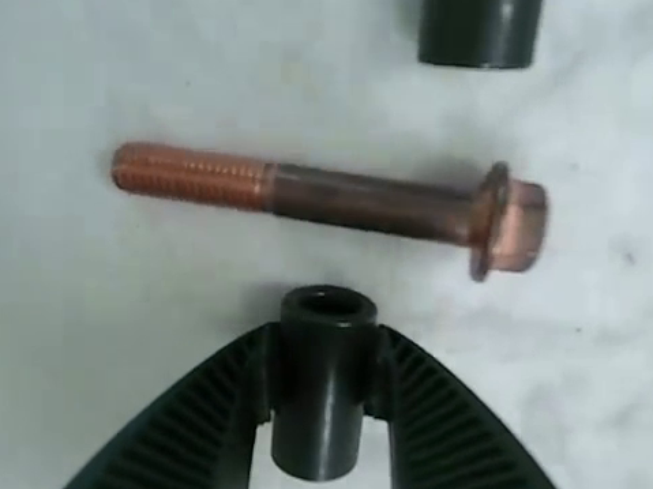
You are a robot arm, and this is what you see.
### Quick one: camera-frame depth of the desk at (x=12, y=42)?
0.126 m

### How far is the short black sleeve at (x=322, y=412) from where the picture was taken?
0.124 m

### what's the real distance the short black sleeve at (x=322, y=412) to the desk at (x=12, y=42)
0.097 m

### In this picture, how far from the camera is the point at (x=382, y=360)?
0.121 m

